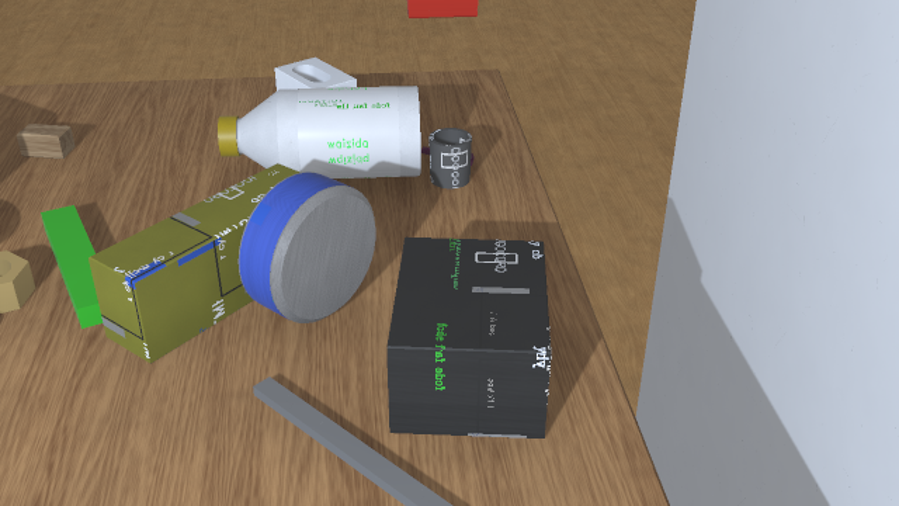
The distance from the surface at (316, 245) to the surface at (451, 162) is 189mm.
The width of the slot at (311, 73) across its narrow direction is 19mm.
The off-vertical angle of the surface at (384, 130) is 28 deg.
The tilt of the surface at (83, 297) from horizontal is 1 deg.
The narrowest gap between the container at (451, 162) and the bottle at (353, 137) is 7mm.
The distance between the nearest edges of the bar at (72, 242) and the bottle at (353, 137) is 108mm.
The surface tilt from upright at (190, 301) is 0 deg.
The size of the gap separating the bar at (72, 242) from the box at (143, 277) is 10mm.
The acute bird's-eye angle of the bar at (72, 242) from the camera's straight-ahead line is 29 deg.
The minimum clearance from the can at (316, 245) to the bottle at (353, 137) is 101mm.
